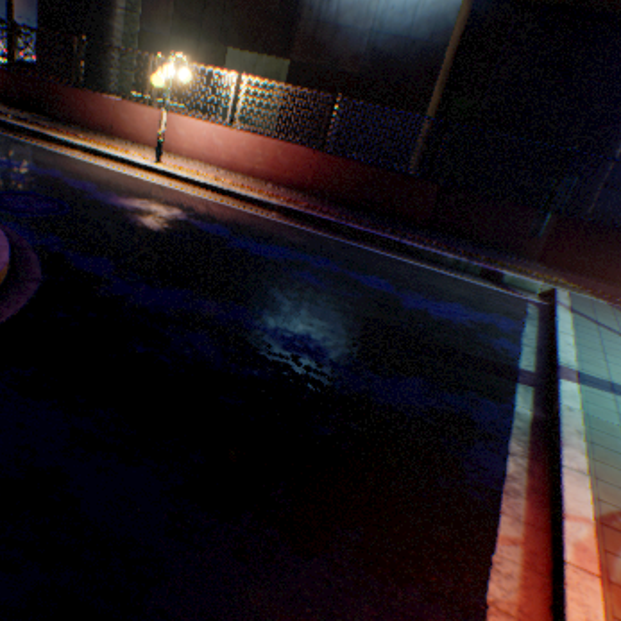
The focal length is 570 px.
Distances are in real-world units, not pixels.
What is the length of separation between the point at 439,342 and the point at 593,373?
72.7 inches

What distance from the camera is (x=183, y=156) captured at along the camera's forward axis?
1554 cm

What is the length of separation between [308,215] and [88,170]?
16.5 feet

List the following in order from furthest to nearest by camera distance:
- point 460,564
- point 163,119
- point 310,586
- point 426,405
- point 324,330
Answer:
point 163,119 → point 324,330 → point 426,405 → point 460,564 → point 310,586

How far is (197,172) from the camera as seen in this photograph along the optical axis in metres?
14.2

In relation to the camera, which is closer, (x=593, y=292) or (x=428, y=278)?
(x=428, y=278)

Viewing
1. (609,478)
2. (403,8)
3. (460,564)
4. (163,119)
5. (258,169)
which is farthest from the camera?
(403,8)

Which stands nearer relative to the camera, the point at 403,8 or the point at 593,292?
the point at 593,292

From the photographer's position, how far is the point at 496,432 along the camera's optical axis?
604 centimetres

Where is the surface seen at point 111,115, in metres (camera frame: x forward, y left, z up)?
(15.94, 5.61, 5.40)

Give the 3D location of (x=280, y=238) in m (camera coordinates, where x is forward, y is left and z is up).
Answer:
(11.08, 0.65, 1.32)

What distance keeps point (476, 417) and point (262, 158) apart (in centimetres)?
1037

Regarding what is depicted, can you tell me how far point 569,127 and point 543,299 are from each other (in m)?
4.87

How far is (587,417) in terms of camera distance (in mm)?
6418

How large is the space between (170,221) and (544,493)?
7680 mm

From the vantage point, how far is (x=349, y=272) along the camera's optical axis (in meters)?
10.1

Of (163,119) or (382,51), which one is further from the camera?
(382,51)

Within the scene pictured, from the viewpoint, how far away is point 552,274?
12660mm

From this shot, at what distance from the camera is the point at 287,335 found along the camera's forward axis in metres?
6.95

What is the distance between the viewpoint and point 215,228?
10.7 metres

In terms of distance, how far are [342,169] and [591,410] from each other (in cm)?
912

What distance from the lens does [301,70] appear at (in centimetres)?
2519

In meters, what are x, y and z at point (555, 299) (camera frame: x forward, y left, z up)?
(10.78, -4.13, 0.12)
